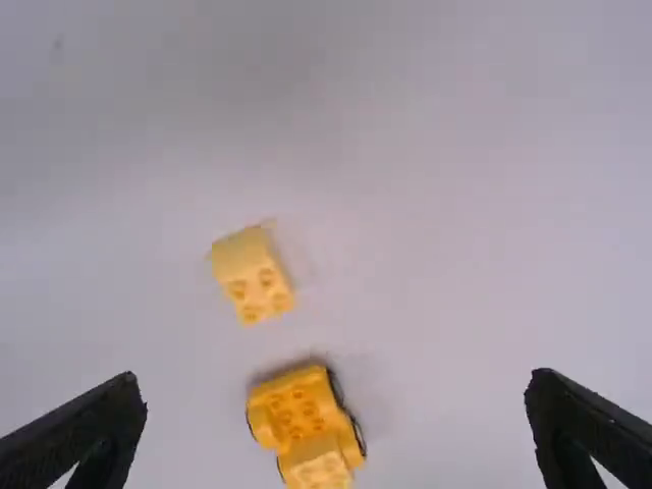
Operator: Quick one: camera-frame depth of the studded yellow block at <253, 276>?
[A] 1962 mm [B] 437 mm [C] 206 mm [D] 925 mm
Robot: C
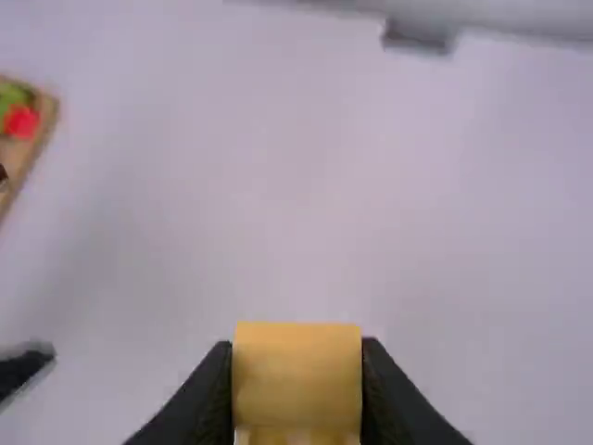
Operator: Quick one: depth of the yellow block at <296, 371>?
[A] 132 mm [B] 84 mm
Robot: B
